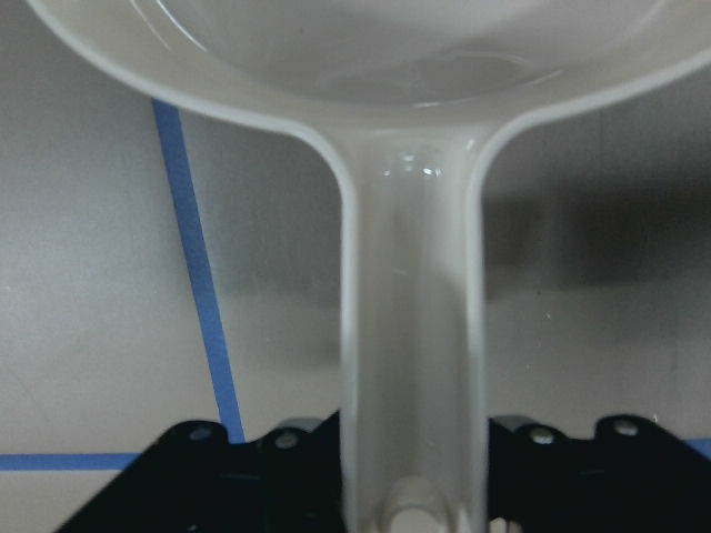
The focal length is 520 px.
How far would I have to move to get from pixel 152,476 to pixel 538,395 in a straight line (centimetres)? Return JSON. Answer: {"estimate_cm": 16.1}
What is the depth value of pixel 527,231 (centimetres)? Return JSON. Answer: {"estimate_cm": 19.7}
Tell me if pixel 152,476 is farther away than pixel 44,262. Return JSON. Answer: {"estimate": false}
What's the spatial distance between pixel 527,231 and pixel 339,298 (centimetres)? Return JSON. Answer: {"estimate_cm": 7.8}
